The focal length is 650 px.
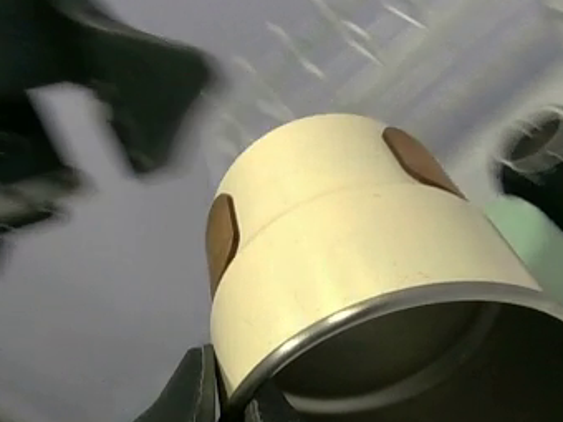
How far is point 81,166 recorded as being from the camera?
2.219ft

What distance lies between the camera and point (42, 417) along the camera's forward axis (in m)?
0.812

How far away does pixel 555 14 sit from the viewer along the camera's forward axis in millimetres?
592

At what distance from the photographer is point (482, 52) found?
0.612 m

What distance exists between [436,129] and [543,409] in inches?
23.96

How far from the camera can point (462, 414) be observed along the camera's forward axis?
0.158m

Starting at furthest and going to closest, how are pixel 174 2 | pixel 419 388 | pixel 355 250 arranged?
pixel 174 2 → pixel 419 388 → pixel 355 250

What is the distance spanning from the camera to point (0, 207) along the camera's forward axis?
0.785 ft

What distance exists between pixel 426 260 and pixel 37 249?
2.183ft

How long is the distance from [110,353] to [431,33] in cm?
56.4

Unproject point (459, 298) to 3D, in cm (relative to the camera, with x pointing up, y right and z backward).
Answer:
(-1.5, 2.9, -10.9)

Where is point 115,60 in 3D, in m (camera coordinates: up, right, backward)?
(0.055, -0.062, -0.242)

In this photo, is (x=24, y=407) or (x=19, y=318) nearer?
(x=19, y=318)

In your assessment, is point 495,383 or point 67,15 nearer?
point 495,383

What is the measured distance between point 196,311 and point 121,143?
55.5 centimetres

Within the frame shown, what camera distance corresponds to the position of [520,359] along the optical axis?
15.0 cm

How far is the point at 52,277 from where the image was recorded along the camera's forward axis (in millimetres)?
725

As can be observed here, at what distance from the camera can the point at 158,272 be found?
753 millimetres

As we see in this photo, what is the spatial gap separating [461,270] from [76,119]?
1.981 feet

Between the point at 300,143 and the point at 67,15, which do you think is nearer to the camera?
the point at 300,143

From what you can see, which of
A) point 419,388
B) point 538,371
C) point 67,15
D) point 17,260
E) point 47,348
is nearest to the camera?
point 538,371

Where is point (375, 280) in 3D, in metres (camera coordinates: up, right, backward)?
(-0.012, 0.015, -0.109)

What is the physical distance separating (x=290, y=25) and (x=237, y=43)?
0.182 feet
